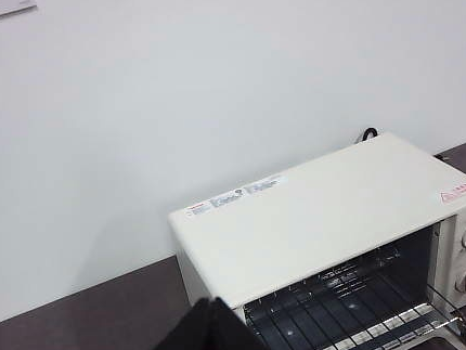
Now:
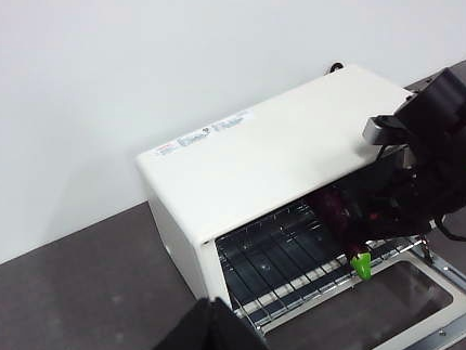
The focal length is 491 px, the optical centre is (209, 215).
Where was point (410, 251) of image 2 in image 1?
[445, 328]
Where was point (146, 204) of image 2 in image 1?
[174, 259]
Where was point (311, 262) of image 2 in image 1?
[341, 332]
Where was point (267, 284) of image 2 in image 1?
out of view
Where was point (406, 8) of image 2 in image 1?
[442, 79]
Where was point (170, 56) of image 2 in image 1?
[207, 118]
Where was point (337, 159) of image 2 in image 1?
[371, 230]
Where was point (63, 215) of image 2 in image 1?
[92, 266]
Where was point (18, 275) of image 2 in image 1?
[43, 325]
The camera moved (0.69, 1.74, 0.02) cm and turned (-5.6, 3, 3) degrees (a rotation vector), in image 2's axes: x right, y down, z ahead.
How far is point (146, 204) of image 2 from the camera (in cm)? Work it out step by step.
In image 1: (174, 259)
Lens distortion: small
Corrected for the turn = (174, 259) rotated by (5.6, -3, -3) degrees = (149, 213)
Parallax in y = 213 - 204 = 9 px, too small to triangulate
Depth: about 92.6 cm
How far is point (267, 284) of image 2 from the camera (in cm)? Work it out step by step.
In image 1: out of view, so can't triangulate
Depth: about 67.3 cm
